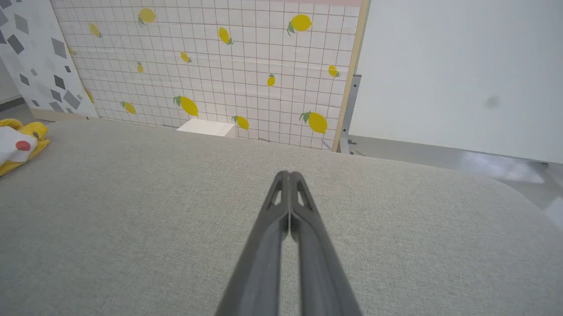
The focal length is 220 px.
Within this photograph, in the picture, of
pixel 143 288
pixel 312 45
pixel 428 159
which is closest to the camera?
pixel 143 288

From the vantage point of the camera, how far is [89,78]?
1013mm

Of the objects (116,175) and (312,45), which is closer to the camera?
(116,175)

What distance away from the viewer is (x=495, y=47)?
0.773 metres

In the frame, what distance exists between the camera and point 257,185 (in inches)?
12.56

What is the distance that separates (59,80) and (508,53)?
2.006m

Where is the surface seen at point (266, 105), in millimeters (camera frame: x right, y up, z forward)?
(-65, 217, 904)

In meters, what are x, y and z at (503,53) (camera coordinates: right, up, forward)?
(0.833, 0.393, 0.778)

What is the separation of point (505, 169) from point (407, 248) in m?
1.197

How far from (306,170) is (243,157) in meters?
0.113

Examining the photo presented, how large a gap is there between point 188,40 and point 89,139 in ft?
1.895

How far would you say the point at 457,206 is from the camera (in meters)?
0.316

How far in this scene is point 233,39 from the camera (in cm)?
78.9

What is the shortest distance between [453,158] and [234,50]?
3.629 feet

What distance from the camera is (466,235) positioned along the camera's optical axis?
270mm

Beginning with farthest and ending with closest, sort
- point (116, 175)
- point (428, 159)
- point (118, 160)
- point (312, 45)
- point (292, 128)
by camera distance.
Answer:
point (428, 159)
point (292, 128)
point (312, 45)
point (118, 160)
point (116, 175)

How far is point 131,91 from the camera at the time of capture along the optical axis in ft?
3.300

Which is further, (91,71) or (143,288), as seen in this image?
(91,71)

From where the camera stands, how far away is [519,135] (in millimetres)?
922

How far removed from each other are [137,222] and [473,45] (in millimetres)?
1151

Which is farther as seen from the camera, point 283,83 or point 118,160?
point 283,83

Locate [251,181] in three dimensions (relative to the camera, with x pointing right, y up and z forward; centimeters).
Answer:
(-4.5, -3.6, 32.8)

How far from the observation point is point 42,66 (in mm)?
1027
